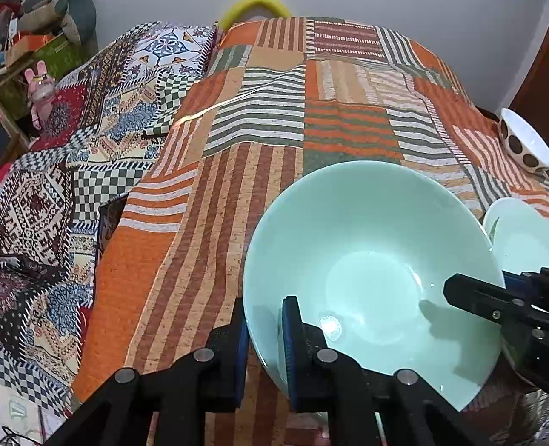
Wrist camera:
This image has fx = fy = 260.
[request] So how far away from us is the spot at x=69, y=326 in this picture?
[reply] 0.255 metres
[request] camera to the spot at x=73, y=261 distance pls
[reply] 0.347 metres
[request] Give the depth of the spot at x=289, y=74 relative to the camera.
[reply] 0.389 metres
